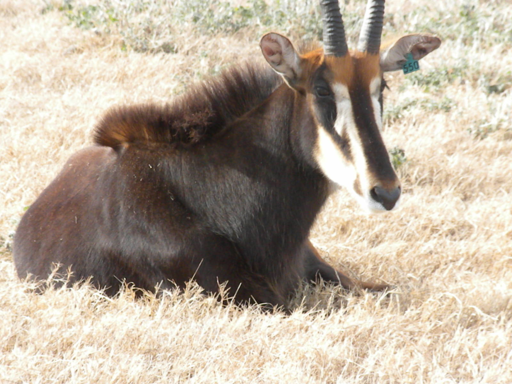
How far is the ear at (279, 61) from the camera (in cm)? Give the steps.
Endpoints: (266, 34), (297, 84)
Actual span ≈ 14.8 cm
Apparent span = √((297 - 266)² + (84 - 34)²) = 59 px
Focal length ≈ 3530 px
Depth = focal length · actual span / apparent span = 3530 · 14.8 / 59 = 885.5 cm
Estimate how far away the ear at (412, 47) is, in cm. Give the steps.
Endpoints: (381, 69), (440, 39)
Actual span ≈ 16.7 cm
Apparent span = √((440 - 381)² + (69 - 39)²) = 66 px
Depth = focal length · actual span / apparent span = 3530 · 16.7 / 66 = 893.2 cm
